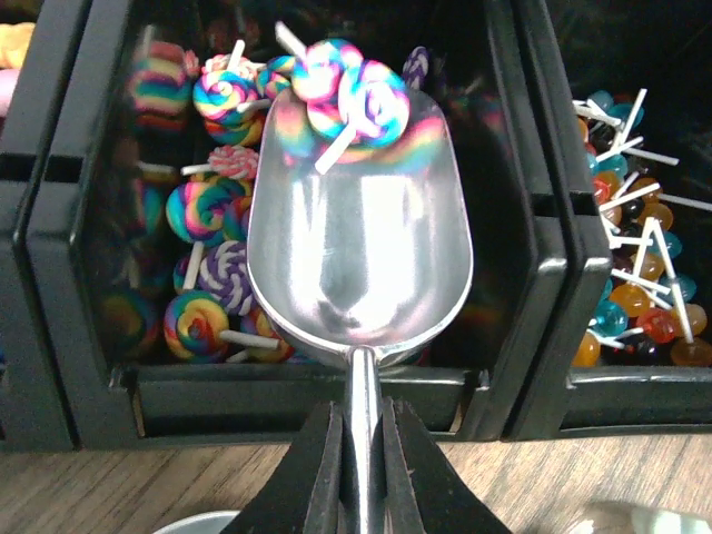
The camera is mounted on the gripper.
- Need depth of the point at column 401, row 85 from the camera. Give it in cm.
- 14.3 cm
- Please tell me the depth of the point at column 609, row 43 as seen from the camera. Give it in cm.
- 20.1 cm
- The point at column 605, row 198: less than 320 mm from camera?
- Yes
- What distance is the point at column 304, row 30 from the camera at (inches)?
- 7.5 in
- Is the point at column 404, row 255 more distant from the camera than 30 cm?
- No
